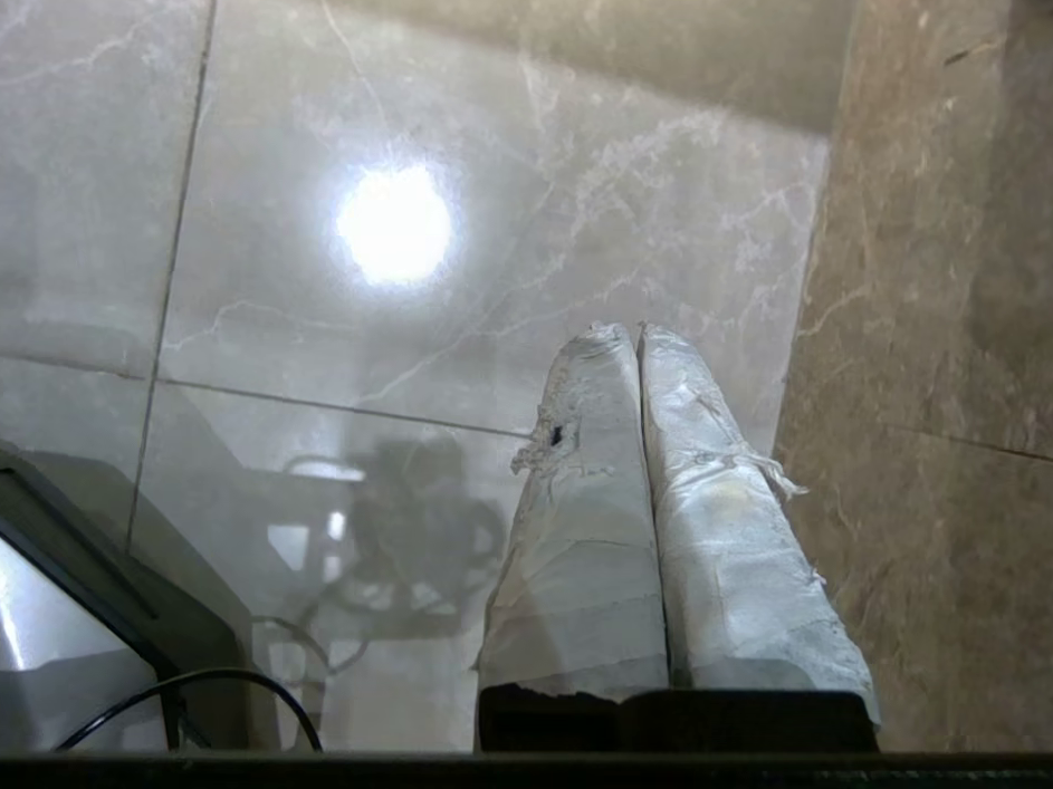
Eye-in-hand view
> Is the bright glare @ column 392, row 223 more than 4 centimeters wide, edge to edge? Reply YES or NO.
YES
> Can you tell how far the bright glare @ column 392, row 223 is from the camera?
about 61.6 centimeters
